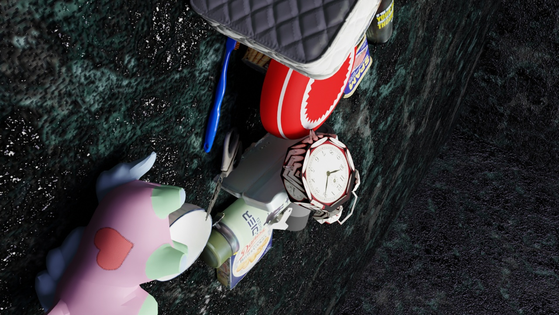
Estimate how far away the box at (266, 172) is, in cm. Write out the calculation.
Opposite edges: (272, 135), (249, 205)
Actual size across the view ~ 12.8 cm
Size in the image = sqrt((272 - 249)**2 + (205 - 135)**2) = 74 px
Focal length ~ 400 px
Distance from the camera = focal length * actual size / size in the image = 400 * 12.8 / 74 = 69.2 cm
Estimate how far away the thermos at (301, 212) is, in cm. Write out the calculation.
Opposite edges: (326, 123), (292, 230)
Actual size across the view ~ 24.6 cm
Size in the image = sqrt((326 - 292)**2 + (230 - 123)**2) = 112 px
Distance from the camera = focal length * actual size / size in the image = 400 * 24.6 / 112 = 87.9 cm
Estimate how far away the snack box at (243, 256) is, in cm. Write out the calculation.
Opposite edges: (272, 230), (220, 282)
Actual size across the view ~ 15.5 cm
Size in the image = sqrt((272 - 220)**2 + (282 - 230)**2) = 74 px
Distance from the camera = focal length * actual size / size in the image = 400 * 15.5 / 74 = 83.8 cm
